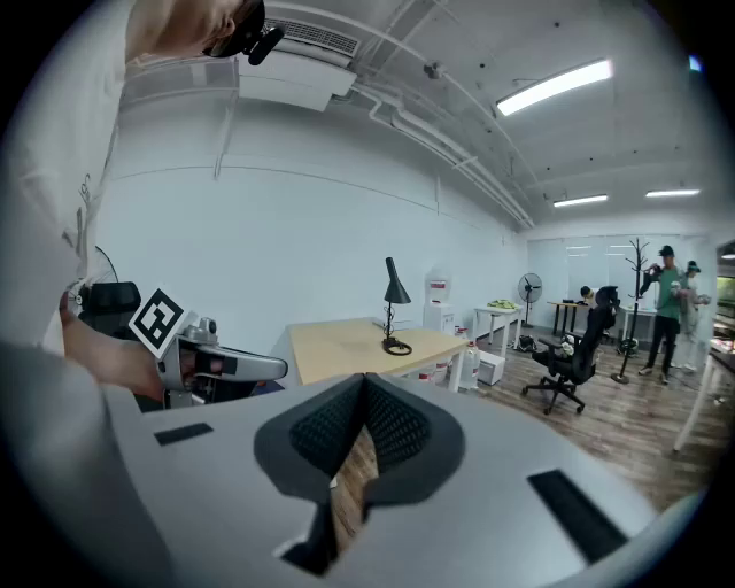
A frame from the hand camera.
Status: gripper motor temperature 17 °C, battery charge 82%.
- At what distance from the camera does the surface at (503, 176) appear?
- 2.48 meters.
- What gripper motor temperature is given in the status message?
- 17 °C
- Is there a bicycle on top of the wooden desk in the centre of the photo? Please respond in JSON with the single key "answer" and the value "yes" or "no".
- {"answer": "no"}
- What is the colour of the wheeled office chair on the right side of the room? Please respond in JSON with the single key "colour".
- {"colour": "black"}
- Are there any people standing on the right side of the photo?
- Yes, people are standing on the right side of the photo.
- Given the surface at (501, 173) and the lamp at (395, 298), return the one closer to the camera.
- The lamp at (395, 298).
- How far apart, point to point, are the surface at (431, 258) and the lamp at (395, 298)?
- 1.61 meters.
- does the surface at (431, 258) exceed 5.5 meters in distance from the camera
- Nope.
